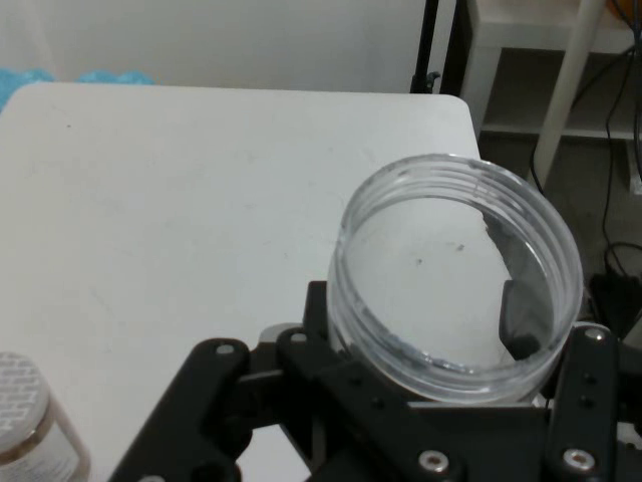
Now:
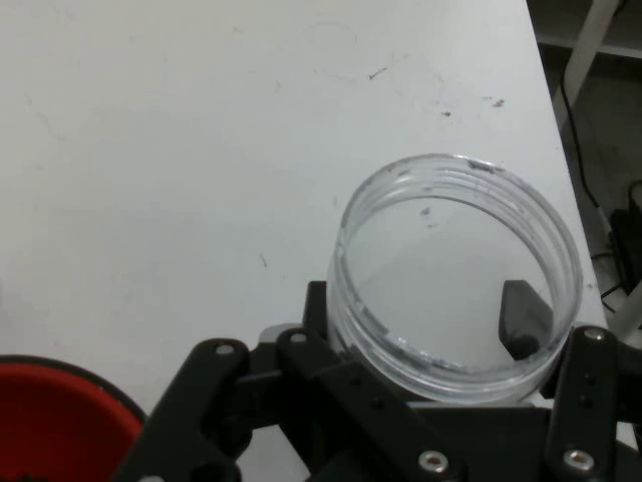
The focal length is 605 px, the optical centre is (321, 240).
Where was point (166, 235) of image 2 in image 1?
hidden
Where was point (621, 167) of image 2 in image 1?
[596, 233]
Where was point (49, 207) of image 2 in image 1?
[120, 386]
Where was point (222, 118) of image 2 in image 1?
[243, 291]
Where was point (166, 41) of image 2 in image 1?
[193, 224]
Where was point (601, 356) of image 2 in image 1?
on the gripper
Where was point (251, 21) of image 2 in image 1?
[258, 197]
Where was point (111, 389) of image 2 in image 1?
out of view
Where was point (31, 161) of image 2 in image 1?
[102, 346]
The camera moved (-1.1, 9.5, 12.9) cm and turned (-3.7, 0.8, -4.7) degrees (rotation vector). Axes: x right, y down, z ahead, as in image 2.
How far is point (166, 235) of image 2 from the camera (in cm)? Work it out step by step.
In image 1: hidden, so can't triangulate
Depth ~ 38.0 cm
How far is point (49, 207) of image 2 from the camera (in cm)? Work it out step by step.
In image 1: (120, 386)
Lens distortion: small
With the camera's turn undone = (120, 386) rotated by (3.7, -0.8, 4.7) degrees = (104, 329)
Disparity in y = 329 - 207 = 122 px
Pixels from centre = 329 - 240 = 89 px
Depth = (focal length * move down - pixels from centre * move ahead) / disparity = (605 * 9.5 - 89 * 12.9) / 122 = (5747.5 - 1148.1) / 122 = 4599.4 / 122 = 37.7 cm
